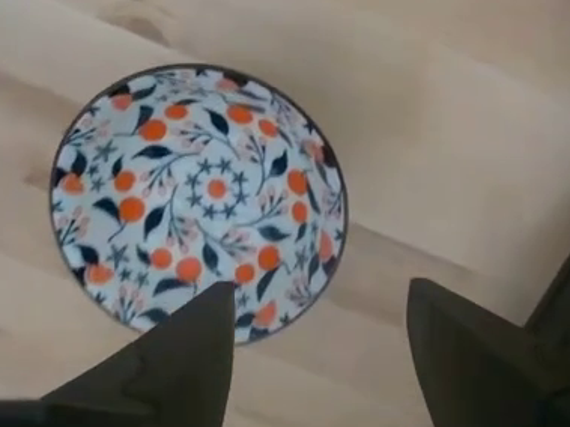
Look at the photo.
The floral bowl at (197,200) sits 24.0 cm from the camera.
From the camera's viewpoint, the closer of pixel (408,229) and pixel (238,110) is pixel (238,110).
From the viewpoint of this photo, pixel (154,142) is 22.4 cm away.
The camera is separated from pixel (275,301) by 22.0 cm.
